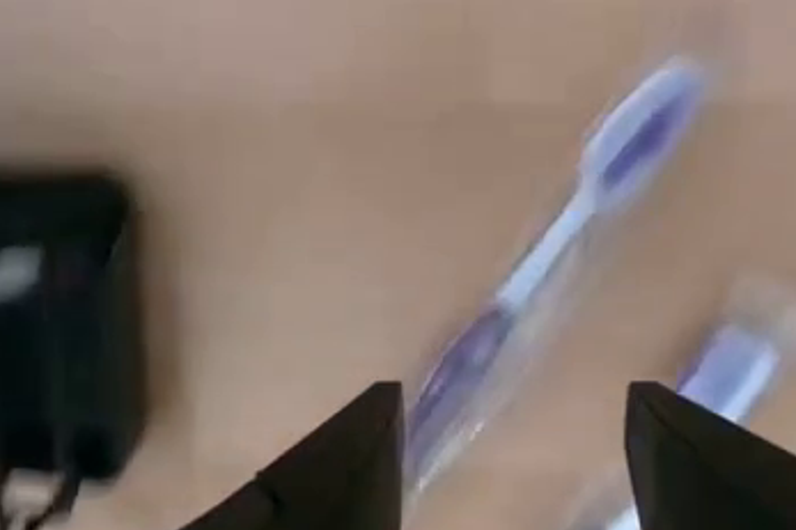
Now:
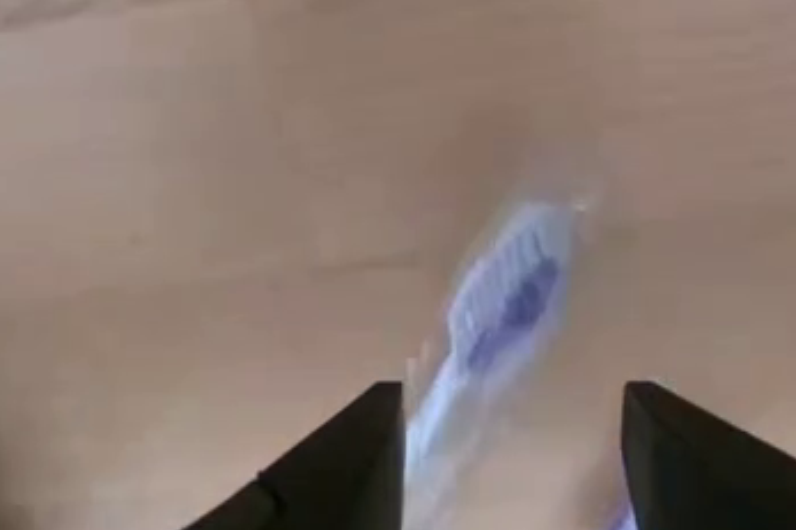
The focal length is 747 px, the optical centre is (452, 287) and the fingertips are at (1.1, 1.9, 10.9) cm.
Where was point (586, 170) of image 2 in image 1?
[719, 47]
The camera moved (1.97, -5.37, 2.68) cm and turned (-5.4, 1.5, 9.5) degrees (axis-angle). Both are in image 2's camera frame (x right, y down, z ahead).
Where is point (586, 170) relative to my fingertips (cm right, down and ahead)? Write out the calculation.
In image 1: (719, 47)
Lens distortion: small
Corrected for the turn = (719, 47) rotated by (5.4, -1.5, -9.5) degrees = (657, -72)
Disparity in y = -72 − 170 = -242 px
Pixels from centre = -72 − 287 = -359 px
Depth = (focal length × move down − pixels from centre × move ahead) / disparity = (747 × (-5.37) − (-359) × 2.68) / (-242) = (-4011.39 − (-962.12)) / (-242) = -3049.27 / (-242) = 12.6 cm
Right of the camera = (x − centre x) × depth / focal length = (586 − 452) × 12.6 / 747 = 2.3 cm
Down from the camera = (y − centre y) × depth / focal length = (170 − 287) × 12.6 / 747 = -2.0 cm
Offset = (right, down, depth) − fingertips = (2.3, -2.0, 12.6) − (1.1, 1.9, 10.9) = (1.2, -3.9, 1.7) cm
Would the fingertips close on that exact spot? no
